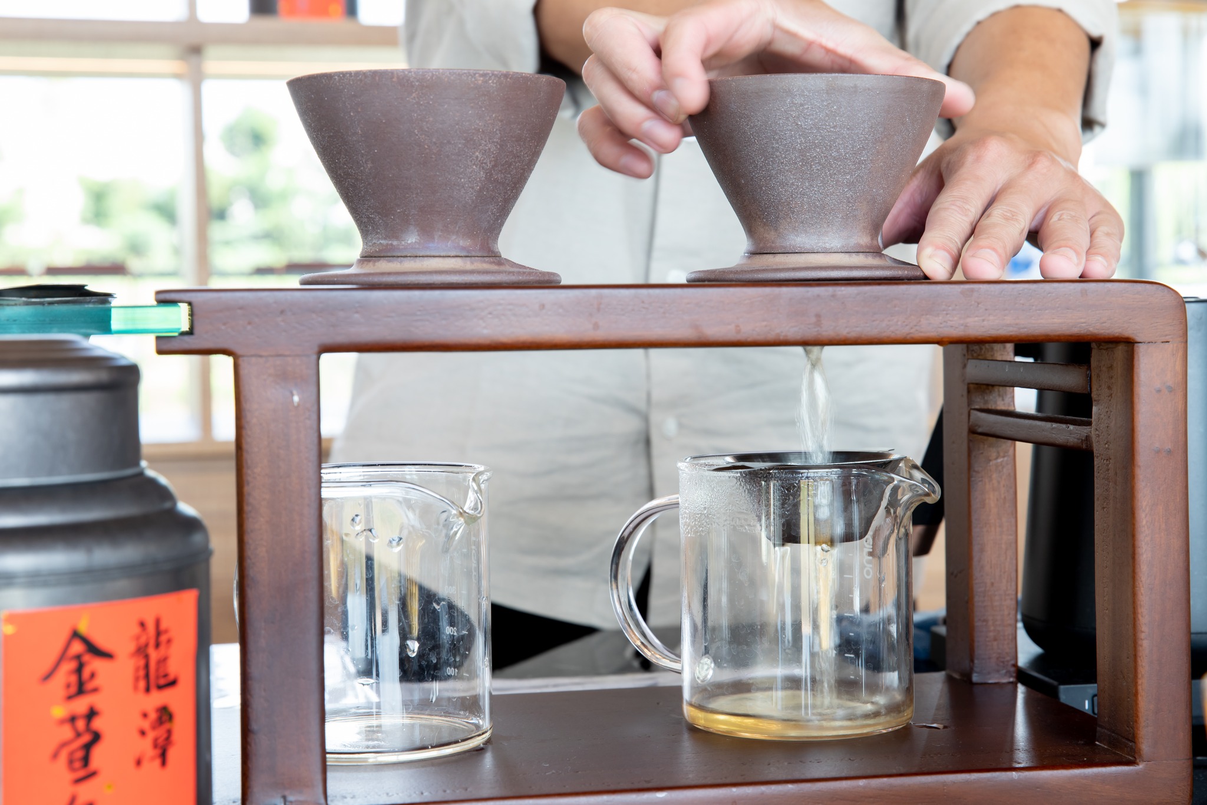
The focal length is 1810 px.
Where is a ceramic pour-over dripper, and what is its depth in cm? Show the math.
Pixel: (429, 167)
Edge pixels: (289, 87), (559, 278)
Size in pixels = √((559 − 289)² + (278 − 87)²) = 331 px
True size ≈ 13.4 cm
Distance = focal length × true size / size in pixels = 1810 × 13.4 / 331 = 73.3 cm
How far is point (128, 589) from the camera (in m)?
0.644
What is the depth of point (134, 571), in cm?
64.5
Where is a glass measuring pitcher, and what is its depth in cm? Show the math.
Pixel: (788, 592)
Edge pixels: (786, 738), (791, 453)
Size in pixels = √((791 − 786)² + (738 − 453)²) = 285 px
True size ≈ 12.7 cm
Distance = focal length × true size / size in pixels = 1810 × 12.7 / 285 = 80.7 cm
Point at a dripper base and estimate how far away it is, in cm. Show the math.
Pixel: (434, 272)
Edge pixels: (298, 281), (557, 274)
Size in pixels = √((557 − 298)² + (281 − 274)²) = 259 px
True size ≈ 10.4 cm
Distance = focal length × true size / size in pixels = 1810 × 10.4 / 259 = 72.7 cm
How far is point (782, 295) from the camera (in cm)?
71.5
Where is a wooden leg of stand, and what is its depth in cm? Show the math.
Pixel: (1141, 549)
Edge pixels: (1137, 347), (1148, 759)
Size in pixels = √((1148 − 1137)² + (759 − 347)²) = 412 px
True size ≈ 17.2 cm
Distance = focal length × true size / size in pixels = 1810 × 17.2 / 412 = 75.6 cm
